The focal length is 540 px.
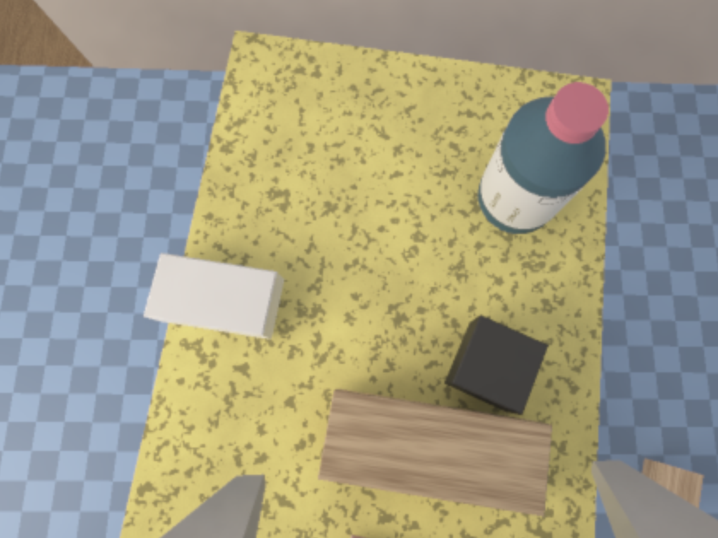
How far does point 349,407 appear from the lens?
334 mm

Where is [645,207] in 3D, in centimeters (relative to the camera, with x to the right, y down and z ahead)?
(22.7, -4.9, 40.7)

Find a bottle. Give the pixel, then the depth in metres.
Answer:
[544, 157], 0.301 metres

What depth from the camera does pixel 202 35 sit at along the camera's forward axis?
755mm

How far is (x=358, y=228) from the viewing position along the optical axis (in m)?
0.413

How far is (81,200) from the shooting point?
1.402 ft

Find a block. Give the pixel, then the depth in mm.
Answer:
(436, 451), 326 mm

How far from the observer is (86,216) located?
0.424 metres

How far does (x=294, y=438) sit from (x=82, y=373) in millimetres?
158

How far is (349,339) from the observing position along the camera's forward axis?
39.5 cm

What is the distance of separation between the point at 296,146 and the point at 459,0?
1.224 feet

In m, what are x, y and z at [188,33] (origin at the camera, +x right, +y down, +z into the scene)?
(-0.233, -0.326, 0.753)

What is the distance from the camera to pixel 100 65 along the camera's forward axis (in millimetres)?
844

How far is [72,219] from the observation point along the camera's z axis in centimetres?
42.4
